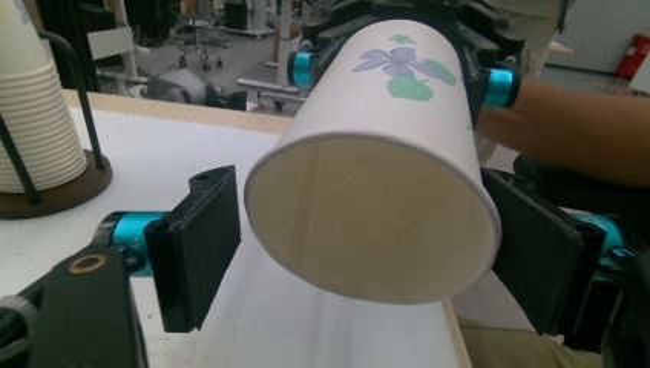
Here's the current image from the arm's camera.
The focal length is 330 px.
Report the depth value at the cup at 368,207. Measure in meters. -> 0.086 meters
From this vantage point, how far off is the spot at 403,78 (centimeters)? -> 9.6 centimeters
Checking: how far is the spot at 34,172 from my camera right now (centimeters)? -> 27.4 centimeters
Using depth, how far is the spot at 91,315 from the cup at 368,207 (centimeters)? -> 6.0 centimeters
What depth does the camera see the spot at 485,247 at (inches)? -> 3.1 inches
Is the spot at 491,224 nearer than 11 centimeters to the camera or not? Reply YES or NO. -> YES
